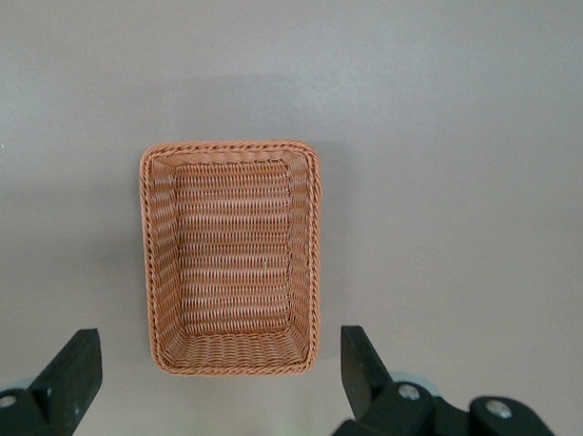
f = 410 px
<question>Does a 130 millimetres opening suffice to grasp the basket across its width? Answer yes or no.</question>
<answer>no</answer>
